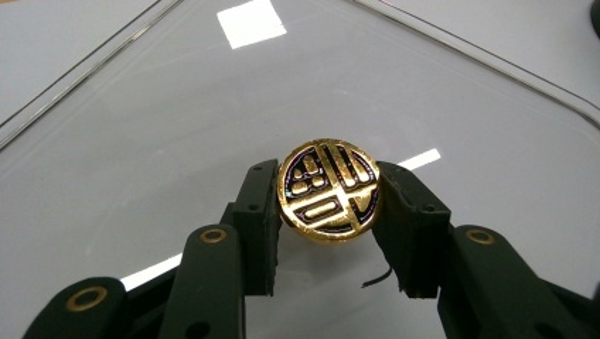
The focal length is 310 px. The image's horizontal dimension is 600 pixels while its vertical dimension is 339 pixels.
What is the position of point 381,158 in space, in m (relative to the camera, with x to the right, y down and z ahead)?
(0.037, -0.005, 0.140)

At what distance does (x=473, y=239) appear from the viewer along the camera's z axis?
0.067m

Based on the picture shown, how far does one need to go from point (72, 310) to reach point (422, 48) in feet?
0.601

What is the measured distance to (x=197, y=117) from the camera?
0.140 m

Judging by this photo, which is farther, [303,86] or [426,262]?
[303,86]

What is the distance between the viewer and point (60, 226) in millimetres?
117

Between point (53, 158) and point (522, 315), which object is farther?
point (53, 158)

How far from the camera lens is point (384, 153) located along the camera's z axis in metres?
0.141

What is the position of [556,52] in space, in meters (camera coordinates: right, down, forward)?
(0.150, -0.068, 0.178)

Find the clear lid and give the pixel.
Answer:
(176, 120)

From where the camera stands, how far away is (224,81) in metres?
0.150

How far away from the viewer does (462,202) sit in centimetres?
13.5

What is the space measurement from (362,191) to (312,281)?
0.155 feet

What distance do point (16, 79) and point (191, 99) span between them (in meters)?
0.080

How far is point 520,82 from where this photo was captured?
0.544 feet

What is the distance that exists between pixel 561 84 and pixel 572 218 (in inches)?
3.13

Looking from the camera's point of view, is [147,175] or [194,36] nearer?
[147,175]

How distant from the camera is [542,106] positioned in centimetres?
16.1
